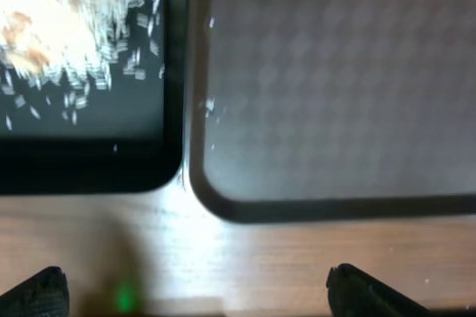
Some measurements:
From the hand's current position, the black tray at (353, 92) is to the right.
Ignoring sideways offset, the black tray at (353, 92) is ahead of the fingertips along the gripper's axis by 5.8 inches.
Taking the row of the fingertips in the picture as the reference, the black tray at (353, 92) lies above it.
